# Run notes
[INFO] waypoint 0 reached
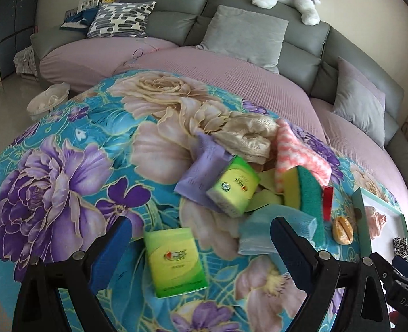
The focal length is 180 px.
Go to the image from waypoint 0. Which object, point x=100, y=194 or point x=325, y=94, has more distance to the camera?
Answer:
Probably point x=325, y=94.
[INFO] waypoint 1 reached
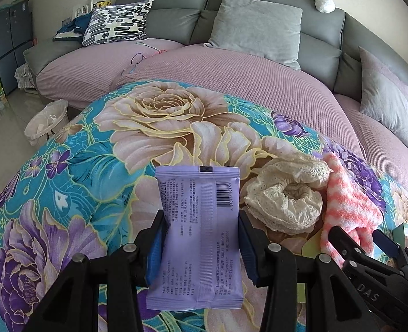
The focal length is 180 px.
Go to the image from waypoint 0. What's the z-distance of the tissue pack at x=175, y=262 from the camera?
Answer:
Roughly 13.5 centimeters from the viewpoint.
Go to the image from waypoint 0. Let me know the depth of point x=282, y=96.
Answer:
I'd estimate 51.2 centimeters.
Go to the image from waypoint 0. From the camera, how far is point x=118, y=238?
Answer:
8.6 centimeters from the camera.
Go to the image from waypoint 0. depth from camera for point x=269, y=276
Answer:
I'd say 16.0 centimeters.
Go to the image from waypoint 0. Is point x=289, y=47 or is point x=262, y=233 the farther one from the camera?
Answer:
It would be point x=289, y=47.
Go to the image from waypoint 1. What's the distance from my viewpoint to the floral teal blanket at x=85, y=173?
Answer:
Close to 17.6 centimeters.
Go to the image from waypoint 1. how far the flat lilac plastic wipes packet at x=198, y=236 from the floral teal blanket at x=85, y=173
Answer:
My estimate is 16.1 centimeters.
